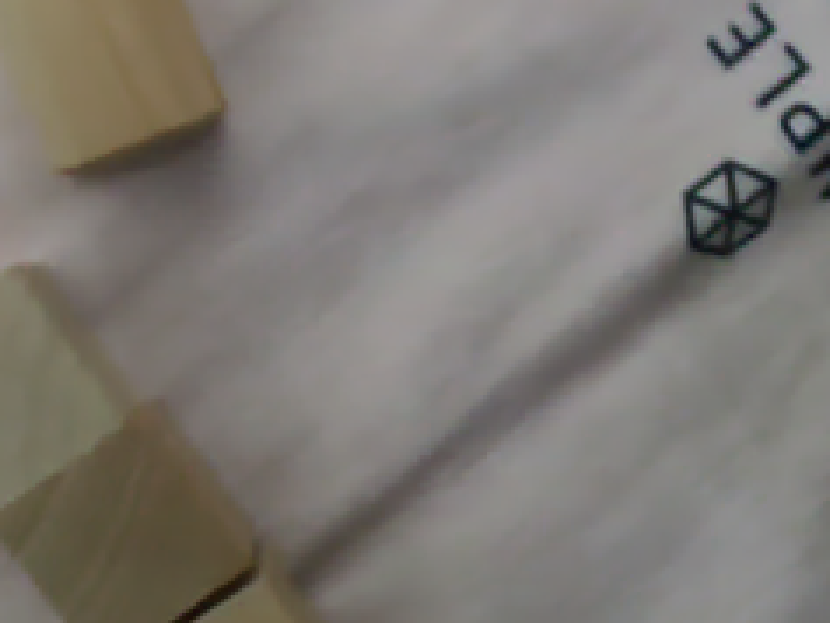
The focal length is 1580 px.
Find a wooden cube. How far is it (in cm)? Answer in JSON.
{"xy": [127, 533], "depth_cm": 25.1}
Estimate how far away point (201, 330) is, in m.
0.275
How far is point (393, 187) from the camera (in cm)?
27.5
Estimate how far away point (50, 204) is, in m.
0.270
